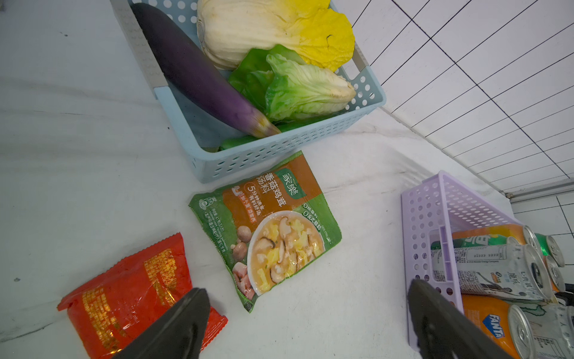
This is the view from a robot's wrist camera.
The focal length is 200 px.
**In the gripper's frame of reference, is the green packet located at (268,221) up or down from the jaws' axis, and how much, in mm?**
down by 57 millimetres

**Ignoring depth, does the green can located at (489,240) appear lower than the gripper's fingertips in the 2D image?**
no

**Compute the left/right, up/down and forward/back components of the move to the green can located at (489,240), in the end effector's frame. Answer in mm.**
right by 303 millimetres, down by 134 millimetres, forward by 181 millimetres

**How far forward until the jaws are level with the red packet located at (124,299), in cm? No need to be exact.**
around 3 centimetres

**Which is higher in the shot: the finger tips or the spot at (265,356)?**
the finger tips

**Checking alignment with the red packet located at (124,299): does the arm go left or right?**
left

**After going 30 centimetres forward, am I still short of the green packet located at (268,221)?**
no

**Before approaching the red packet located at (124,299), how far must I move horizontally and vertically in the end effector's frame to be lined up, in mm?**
left by 126 millimetres, down by 50 millimetres

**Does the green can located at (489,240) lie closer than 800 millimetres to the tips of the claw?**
yes

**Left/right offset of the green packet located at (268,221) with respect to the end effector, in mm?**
left by 34 millimetres

